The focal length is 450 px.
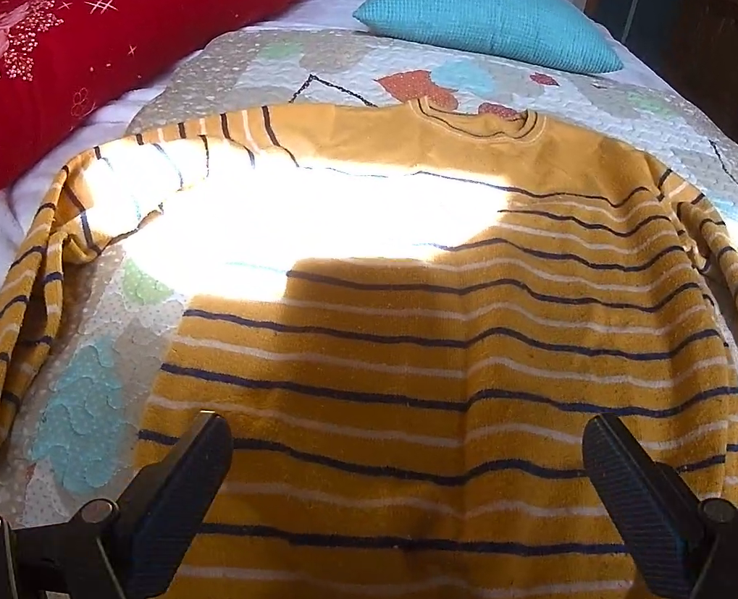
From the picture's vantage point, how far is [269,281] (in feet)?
0.94

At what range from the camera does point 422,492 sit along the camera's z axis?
0.611ft

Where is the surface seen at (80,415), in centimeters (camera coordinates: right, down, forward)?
(-16.1, 6.4, 20.3)

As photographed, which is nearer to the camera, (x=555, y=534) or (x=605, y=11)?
(x=555, y=534)

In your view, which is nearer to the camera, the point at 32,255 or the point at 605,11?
the point at 32,255

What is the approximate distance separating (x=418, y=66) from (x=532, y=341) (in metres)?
0.47

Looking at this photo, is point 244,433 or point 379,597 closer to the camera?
point 379,597

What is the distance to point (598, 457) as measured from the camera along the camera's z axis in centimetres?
9.6

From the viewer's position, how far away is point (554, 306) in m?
0.27

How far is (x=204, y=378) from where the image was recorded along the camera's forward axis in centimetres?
22.2

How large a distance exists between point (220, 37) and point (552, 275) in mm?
644

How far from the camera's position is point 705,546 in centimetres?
5.2

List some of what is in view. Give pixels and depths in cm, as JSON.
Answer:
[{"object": "yellow striped sweater", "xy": [434, 355], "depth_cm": 24.5}, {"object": "bed", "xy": [297, 66], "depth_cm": 53.4}]

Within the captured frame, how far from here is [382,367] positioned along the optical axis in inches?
9.34

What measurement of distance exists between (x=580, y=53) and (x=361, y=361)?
2.095 ft

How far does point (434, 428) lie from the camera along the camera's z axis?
0.700 feet

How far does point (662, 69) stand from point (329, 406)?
11.871ft

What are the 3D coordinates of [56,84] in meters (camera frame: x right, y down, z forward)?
(-0.347, -0.227, 0.353)
